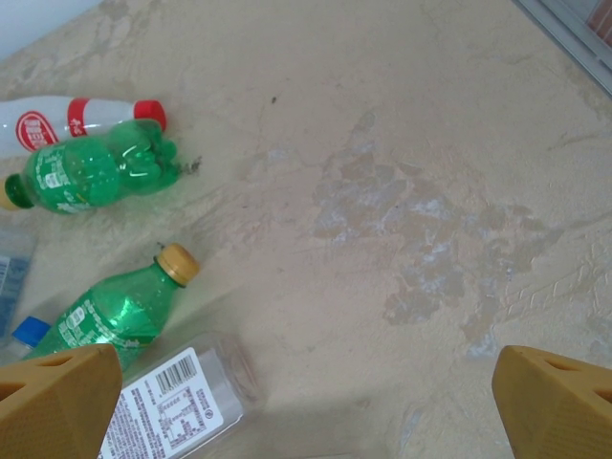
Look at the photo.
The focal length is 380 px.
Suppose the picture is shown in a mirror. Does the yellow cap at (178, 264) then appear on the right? yes
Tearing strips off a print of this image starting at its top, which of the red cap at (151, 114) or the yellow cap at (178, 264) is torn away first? the red cap
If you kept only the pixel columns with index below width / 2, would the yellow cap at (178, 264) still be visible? yes
